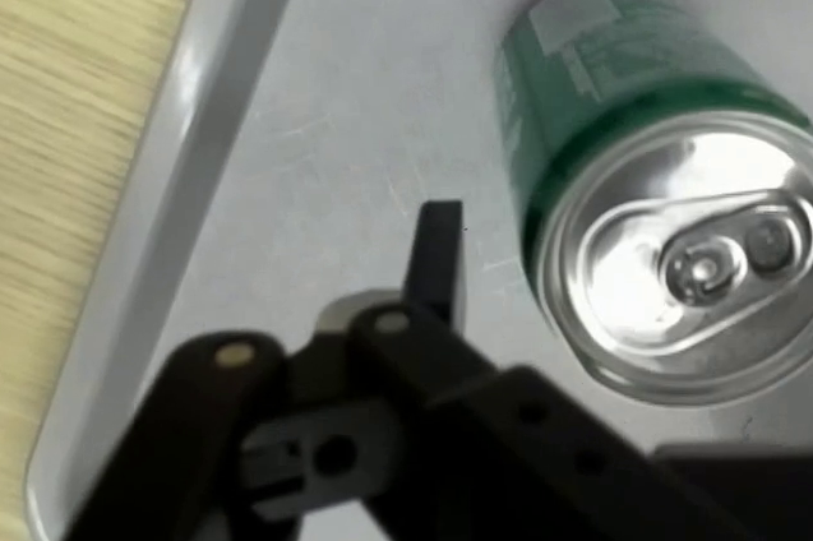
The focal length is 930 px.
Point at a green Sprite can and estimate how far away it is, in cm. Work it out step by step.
Position in the image: (686, 194)
Endpoints: (535, 292), (780, 96)
Size in pixels = √((780 − 535)² + (292 − 96)²) = 314 px
Real size ≈ 5.0 cm
Depth = focal length × real size / size in pixels = 930 × 5.0 / 314 = 14.8 cm
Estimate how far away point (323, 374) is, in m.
0.113
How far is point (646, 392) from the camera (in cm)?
15.7
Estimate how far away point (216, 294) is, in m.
0.264
